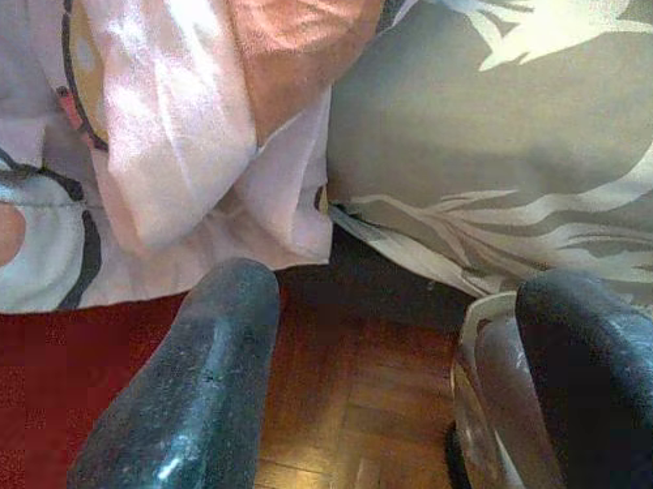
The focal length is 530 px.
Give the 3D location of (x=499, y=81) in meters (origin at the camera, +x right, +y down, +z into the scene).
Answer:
(0.070, -0.066, 0.210)

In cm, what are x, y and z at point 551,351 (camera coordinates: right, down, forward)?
(3.9, 1.9, 8.8)

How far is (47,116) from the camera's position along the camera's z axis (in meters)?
0.229

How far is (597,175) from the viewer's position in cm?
22.0

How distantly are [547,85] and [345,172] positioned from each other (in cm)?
11.0

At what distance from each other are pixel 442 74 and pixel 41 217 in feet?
0.579

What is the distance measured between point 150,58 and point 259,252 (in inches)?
5.63

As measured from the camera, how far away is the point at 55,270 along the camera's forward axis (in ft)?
0.784

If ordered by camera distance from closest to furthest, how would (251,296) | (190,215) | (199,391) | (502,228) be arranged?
1. (199,391)
2. (251,296)
3. (190,215)
4. (502,228)

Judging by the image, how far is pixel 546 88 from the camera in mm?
207

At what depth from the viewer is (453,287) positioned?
1.235 feet

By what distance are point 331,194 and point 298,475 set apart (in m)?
0.370

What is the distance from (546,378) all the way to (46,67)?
212 millimetres

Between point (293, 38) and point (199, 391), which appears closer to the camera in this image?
point (199, 391)

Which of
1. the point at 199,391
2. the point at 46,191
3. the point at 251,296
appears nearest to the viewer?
the point at 199,391

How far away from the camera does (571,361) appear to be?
0.262 ft

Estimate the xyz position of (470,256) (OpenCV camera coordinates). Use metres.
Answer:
(0.087, 0.007, 0.315)

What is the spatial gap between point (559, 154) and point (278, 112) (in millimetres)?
123

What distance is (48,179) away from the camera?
9.20 inches

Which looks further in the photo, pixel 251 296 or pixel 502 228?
pixel 502 228

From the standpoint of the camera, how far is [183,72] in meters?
0.162

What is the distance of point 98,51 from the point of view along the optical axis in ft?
0.571

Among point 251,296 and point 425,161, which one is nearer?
point 251,296
